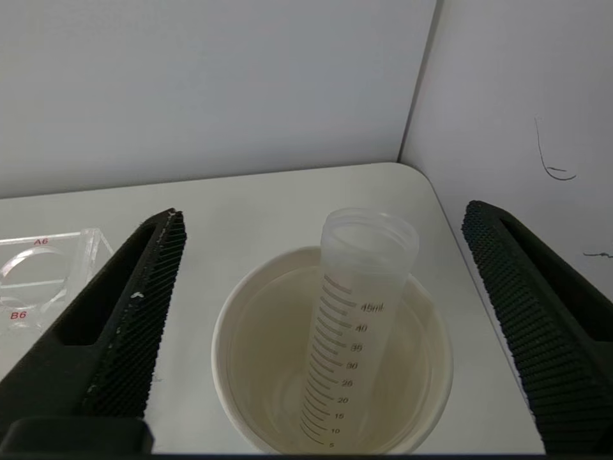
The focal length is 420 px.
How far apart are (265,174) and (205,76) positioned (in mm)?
82

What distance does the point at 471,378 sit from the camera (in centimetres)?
22.0

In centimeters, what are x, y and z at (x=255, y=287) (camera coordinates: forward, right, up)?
(15.1, -1.9, -2.1)

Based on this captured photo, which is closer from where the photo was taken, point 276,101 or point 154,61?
point 154,61

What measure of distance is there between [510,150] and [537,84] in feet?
0.11

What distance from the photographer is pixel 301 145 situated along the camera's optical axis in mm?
315

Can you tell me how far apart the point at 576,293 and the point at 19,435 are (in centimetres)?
10.8

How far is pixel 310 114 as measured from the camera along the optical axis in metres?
0.29

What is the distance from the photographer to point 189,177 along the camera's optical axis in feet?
1.05

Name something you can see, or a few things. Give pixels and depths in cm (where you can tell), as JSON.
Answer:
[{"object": "side wall", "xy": [552, 95], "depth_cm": 17.0}, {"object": "empty graduated tube", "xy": [357, 319]}]

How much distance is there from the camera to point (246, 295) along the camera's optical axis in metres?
0.15

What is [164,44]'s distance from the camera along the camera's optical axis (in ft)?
0.79

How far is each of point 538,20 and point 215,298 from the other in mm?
209

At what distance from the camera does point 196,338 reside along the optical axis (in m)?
0.23

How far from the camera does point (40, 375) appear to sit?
0.232 ft

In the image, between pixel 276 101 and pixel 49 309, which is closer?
pixel 49 309

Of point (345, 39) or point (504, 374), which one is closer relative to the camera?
point (504, 374)

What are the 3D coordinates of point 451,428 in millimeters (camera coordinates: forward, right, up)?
(205, 71, -98)
